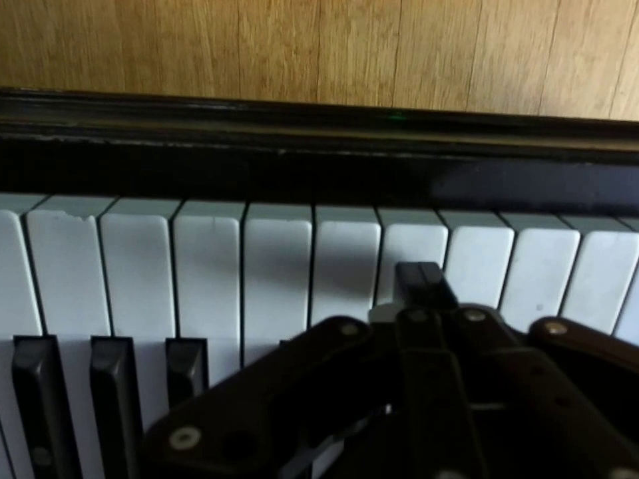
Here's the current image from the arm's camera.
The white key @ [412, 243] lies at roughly 6.6 inches from the camera.
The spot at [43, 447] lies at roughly 7.2 inches from the camera.
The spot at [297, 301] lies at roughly 6.9 inches from the camera.
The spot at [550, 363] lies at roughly 3.9 inches from the camera.
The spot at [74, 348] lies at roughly 7.0 inches from the camera.
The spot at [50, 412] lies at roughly 7.1 inches from the camera.
